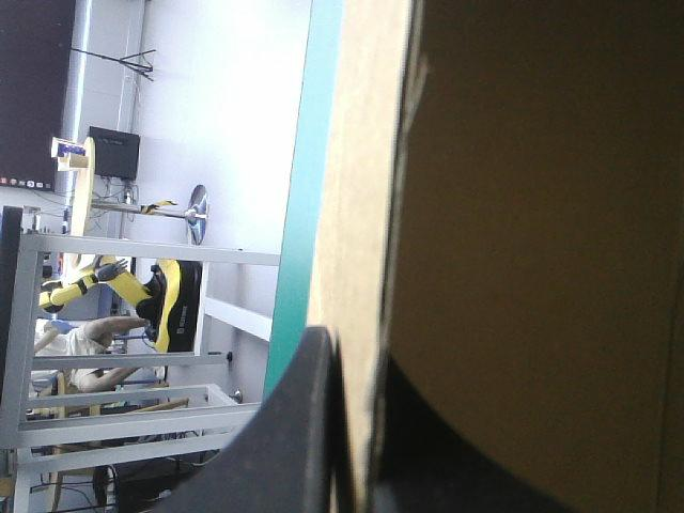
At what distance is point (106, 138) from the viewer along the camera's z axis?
14.391ft

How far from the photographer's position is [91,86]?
4638mm

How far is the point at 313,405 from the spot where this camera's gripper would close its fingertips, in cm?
3.6

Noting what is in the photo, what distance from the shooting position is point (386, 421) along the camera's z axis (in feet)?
0.259

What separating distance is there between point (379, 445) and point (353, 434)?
0.48 inches

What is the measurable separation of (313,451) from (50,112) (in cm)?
516.5

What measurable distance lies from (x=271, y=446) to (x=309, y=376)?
2.1cm

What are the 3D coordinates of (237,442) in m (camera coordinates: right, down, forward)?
(-0.014, 0.030, 0.075)

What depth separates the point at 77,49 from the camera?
457.0 centimetres

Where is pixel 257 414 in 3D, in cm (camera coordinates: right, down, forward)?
(-1.3, 2.9, 8.3)

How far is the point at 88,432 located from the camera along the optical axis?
47.79 inches

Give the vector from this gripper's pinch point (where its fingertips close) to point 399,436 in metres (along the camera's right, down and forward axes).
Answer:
(0.007, -0.002, -0.045)

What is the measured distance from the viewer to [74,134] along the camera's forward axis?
4.595 meters

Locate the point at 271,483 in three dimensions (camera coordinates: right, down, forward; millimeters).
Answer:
(-8, 30, 64)

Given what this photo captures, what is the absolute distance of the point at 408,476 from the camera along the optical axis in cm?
6.5

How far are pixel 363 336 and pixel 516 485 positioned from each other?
0.101ft

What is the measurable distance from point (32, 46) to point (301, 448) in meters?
5.226

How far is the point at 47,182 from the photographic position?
4.538 meters

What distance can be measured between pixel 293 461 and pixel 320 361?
0.031m

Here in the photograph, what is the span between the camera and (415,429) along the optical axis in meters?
0.077
